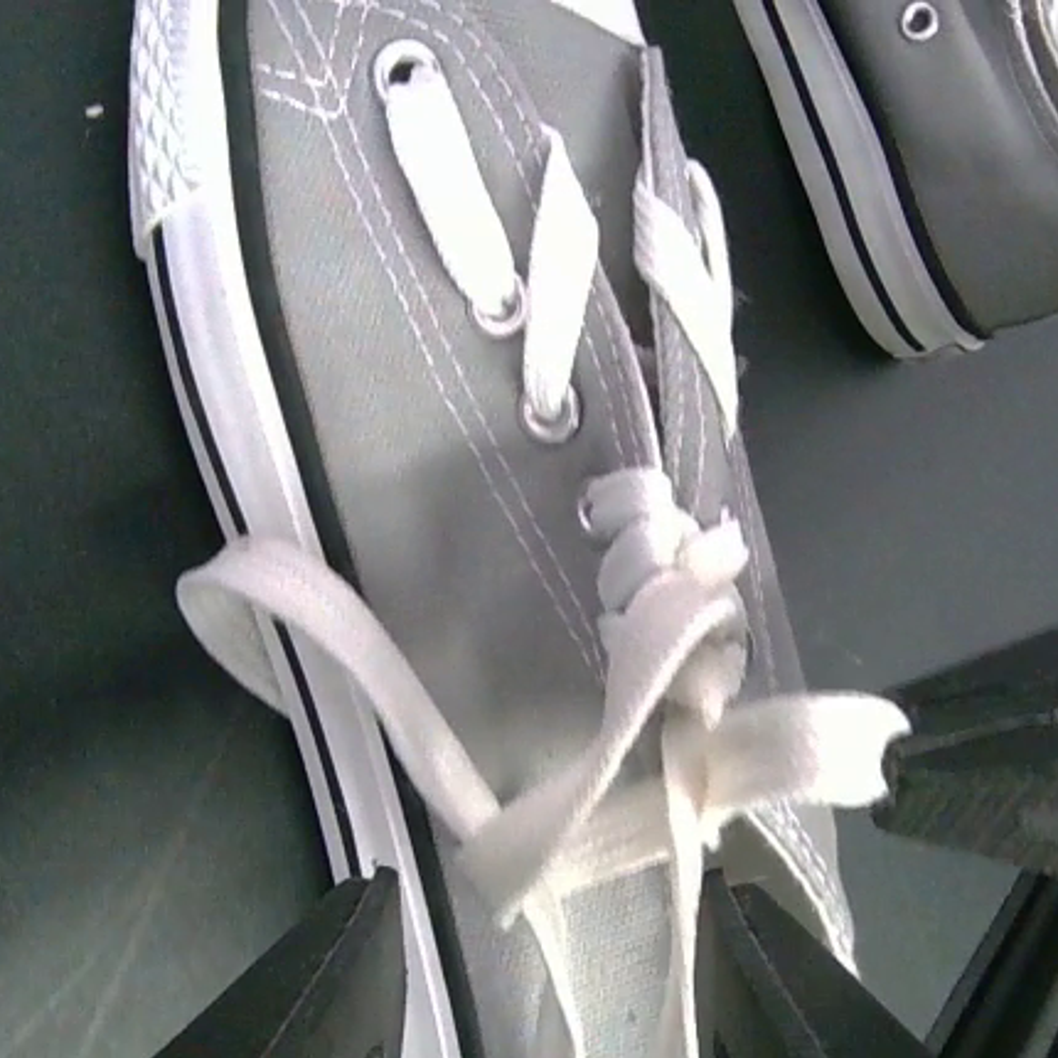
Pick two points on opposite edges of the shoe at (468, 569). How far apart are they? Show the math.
Actual size ≈ 8.1 cm
Edges: (216, 660), (746, 469)
Size in the image = √((746 − 216)² + (660 − 469)²) = 563 px
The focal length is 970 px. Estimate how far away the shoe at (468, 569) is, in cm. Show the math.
Depth = focal length × actual size / size in the image = 970 × 8.1 / 563 = 14.0 cm
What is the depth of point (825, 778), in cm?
9.6
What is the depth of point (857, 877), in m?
0.250
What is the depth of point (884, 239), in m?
0.249
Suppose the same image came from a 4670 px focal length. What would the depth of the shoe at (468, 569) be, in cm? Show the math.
Depth = focal length × actual size / size in the image = 4670 × 8.1 / 563 = 67.2 cm
